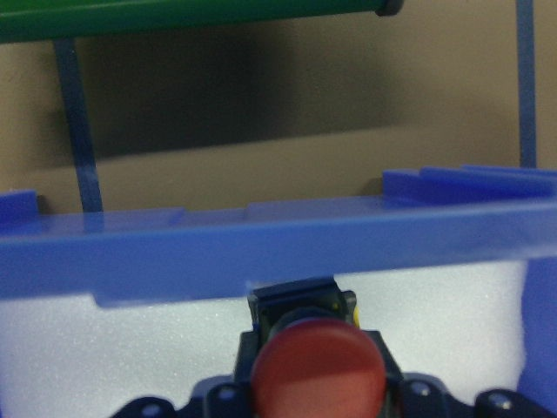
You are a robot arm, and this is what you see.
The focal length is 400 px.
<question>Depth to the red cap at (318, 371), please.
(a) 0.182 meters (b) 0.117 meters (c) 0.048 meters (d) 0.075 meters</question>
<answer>(b)</answer>
